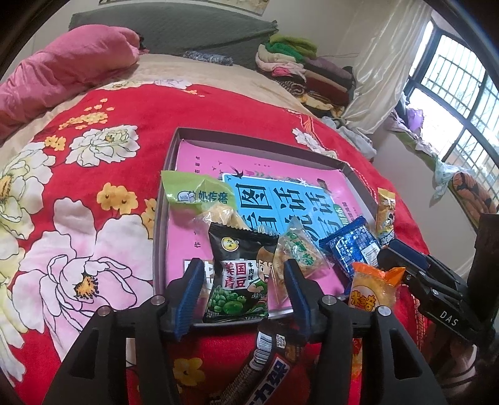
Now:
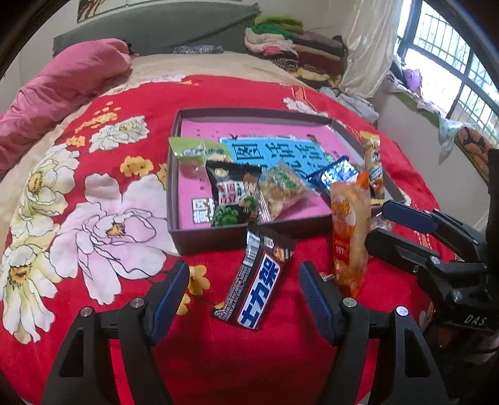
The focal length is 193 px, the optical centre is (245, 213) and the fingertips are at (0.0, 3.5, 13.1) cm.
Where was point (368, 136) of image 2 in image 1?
[385, 195]
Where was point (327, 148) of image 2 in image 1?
[337, 199]
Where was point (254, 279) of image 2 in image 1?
[260, 382]
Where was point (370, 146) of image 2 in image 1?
[386, 206]
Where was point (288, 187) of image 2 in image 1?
[305, 263]
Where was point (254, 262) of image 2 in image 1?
[264, 367]
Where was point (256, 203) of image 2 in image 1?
[267, 285]
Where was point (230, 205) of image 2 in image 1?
[237, 290]
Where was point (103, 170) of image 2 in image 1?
[76, 195]
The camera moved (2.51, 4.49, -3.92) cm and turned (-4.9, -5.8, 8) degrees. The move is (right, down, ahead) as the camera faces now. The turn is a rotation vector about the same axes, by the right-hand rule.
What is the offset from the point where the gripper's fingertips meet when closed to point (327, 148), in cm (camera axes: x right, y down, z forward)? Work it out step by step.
Same point in image 1: (337, 199)
Lens distortion: noticeable, but triangulation still works here
Without the rotation = (337, 199) rotated by (4.9, 5.8, -8) degrees = (359, 166)
Shift in x = 359 − 327 = 32 px
Pixels from centre = 359 − 245 = 114 px
Depth = (focal length × move right − pixels from centre × move ahead) / shift = (193 × 2.51 − 114 × (-3.92)) / 32 = (484.43 − (-446.88)) / 32 = 931.31 / 32 = 29.1 cm
Right of the camera ≈ 13.8 cm
Down from the camera ≈ -11.0 cm
From the fingertips = (right, down, depth) − fingertips = (13.8, -11.0, 29.1) − (0.0, 3.5, 13.1) = (13.8, -14.5, 16.0) cm
Would the fingertips close on that exact spot? no
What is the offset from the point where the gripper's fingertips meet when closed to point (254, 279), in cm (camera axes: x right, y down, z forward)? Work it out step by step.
Same point in image 1: (260, 382)
Lens distortion: too large to triangulate
Depth ≈ 12.7 cm
Right of the camera ≈ 0.6 cm
Down from the camera ≈ 4.6 cm
From the fingertips = (right, down, depth) − fingertips = (0.6, 4.6, 12.7) − (0.0, 3.5, 13.1) = (0.6, 1.1, -0.4) cm
Would the fingertips close on that exact spot? yes
